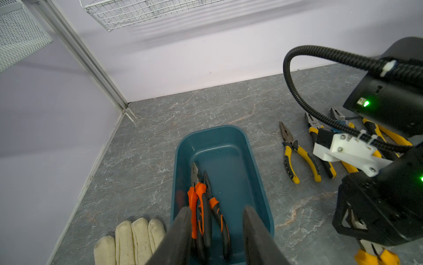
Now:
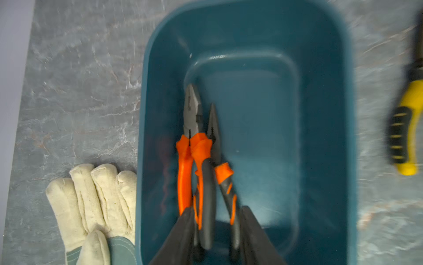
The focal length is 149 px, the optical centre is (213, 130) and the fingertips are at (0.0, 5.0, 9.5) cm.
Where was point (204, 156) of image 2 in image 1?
[202, 191]
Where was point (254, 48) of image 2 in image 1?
[220, 144]
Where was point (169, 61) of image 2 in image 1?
[184, 153]
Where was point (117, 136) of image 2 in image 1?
[149, 200]
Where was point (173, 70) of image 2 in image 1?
[185, 158]
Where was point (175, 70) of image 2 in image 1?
[186, 158]
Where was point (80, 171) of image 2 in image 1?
[124, 224]
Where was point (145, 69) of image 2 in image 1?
[176, 159]
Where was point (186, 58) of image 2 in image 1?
[191, 152]
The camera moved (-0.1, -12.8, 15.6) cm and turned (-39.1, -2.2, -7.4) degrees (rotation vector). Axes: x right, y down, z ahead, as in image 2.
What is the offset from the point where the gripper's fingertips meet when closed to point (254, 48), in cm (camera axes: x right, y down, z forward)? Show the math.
In image 1: (220, 144)
Lens distortion: small, but non-square pixels can throw off triangulation
Depth ≈ 17.4 cm
Right of the camera ≈ 4.8 cm
Down from the camera ≈ -9.0 cm
From the fingertips = (right, down, depth) − fingertips = (4.8, -9.0, 17.4) − (0.0, 5.0, 9.5) = (4.8, -14.0, 7.9) cm
Is that point where the fingertips would close? no
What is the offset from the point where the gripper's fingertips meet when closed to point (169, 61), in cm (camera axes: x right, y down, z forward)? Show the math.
In image 1: (184, 153)
Lens distortion: small, but non-square pixels can throw off triangulation
Depth ≈ 15.6 cm
Right of the camera ≈ -4.6 cm
Down from the camera ≈ -6.8 cm
From the fingertips = (right, down, depth) − fingertips = (-4.6, -6.8, 15.6) − (0.0, 5.0, 9.5) = (-4.6, -11.8, 6.1) cm
Is that point where the fingertips would close? no
